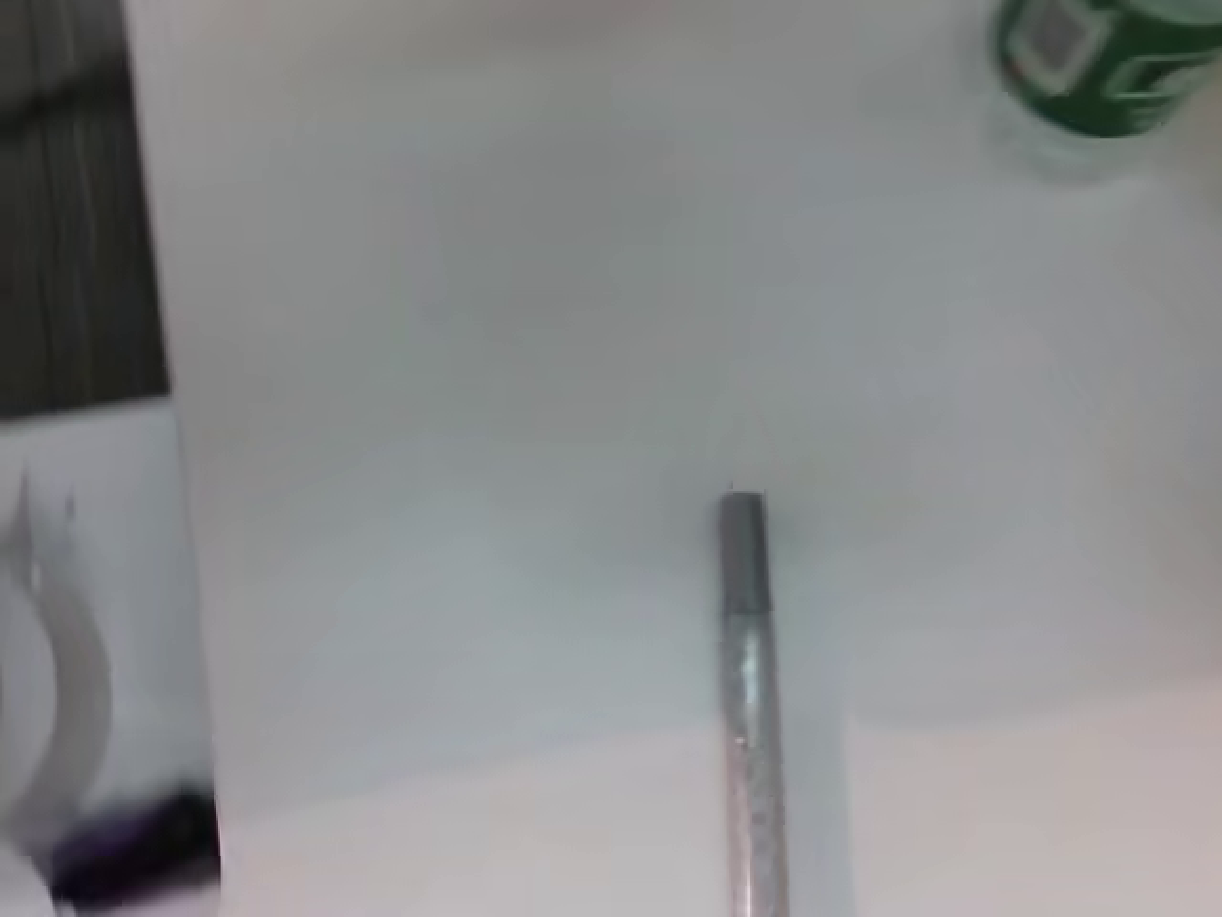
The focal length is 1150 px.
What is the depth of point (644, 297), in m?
0.344
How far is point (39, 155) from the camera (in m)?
1.142
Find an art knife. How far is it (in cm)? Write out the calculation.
Pixel: (751, 709)
Edge pixels: (723, 706), (778, 703)
Size in pixels = sqrt((778 - 723)^2 + (706 - 703)^2) = 55 px
True size: about 1.5 cm
Depth = focal length * true size / size in pixels = 1150 * 1.5 / 55 = 31.4 cm
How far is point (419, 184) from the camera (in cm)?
35.2
